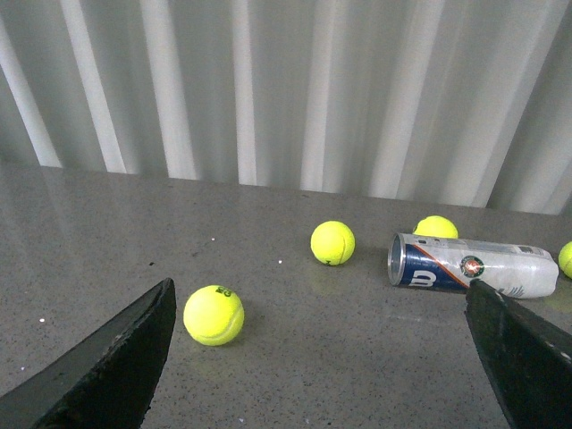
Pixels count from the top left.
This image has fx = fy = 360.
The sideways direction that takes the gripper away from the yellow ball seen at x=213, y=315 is right.
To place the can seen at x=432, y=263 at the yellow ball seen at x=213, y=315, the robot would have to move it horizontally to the left in the image.
